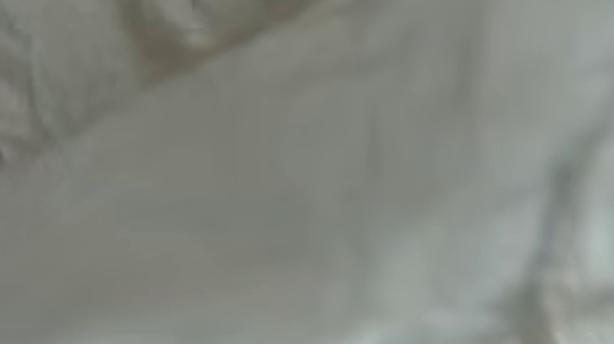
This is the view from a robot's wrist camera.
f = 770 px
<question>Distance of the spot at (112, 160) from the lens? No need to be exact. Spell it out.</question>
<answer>Two hundred forty-eight millimetres</answer>
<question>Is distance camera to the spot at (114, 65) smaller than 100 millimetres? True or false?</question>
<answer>False</answer>
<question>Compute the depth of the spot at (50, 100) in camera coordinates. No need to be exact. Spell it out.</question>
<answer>Two hundred forty-six millimetres</answer>
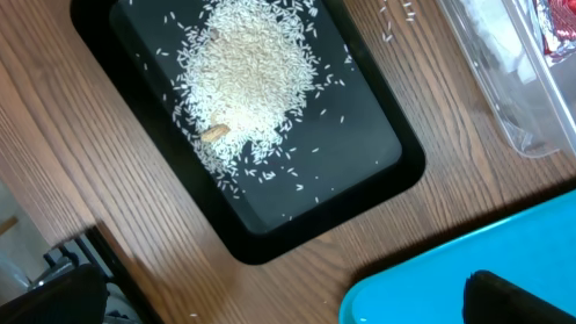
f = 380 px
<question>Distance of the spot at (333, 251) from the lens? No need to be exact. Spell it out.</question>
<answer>Three hundred seventy-four millimetres</answer>
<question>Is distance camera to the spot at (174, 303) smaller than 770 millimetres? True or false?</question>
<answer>True</answer>
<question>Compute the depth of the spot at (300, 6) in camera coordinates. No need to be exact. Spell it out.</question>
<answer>Three hundred eleven millimetres</answer>
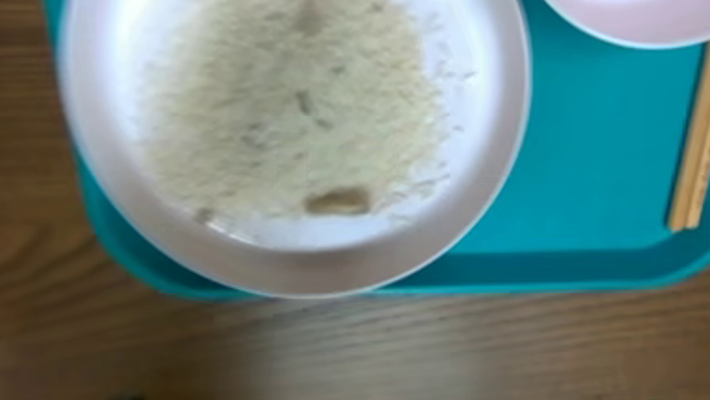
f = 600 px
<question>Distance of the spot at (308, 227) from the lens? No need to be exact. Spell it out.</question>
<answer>Two hundred eighty-one millimetres</answer>
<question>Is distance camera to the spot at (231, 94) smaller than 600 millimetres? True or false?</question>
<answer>True</answer>
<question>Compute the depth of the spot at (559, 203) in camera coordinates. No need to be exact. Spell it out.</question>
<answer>Two hundred eighty-one millimetres</answer>
